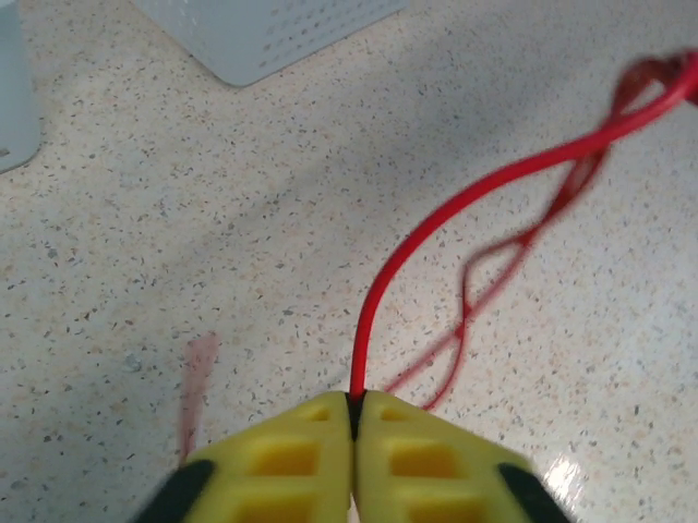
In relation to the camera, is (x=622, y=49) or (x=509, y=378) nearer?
(x=509, y=378)

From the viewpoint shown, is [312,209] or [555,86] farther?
[555,86]

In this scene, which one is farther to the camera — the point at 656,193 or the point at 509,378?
the point at 656,193

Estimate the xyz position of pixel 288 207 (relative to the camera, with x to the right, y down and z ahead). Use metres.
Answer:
(-0.034, -0.030, 0.239)

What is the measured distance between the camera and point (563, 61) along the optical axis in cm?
35.7

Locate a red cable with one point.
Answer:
[436,223]

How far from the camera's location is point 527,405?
205mm

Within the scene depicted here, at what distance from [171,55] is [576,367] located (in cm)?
31.3

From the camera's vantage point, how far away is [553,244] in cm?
25.7

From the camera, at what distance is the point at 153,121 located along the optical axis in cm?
25.3

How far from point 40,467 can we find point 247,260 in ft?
0.389

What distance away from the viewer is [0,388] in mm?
173

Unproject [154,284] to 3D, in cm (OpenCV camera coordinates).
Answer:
(-9.4, 1.2, 20.5)

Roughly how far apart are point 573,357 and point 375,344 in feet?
0.348

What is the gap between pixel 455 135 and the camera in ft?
0.951

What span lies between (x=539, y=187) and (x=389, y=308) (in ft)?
0.461

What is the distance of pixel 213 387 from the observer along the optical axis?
0.613ft

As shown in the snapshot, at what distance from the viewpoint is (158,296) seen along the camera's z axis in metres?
0.203
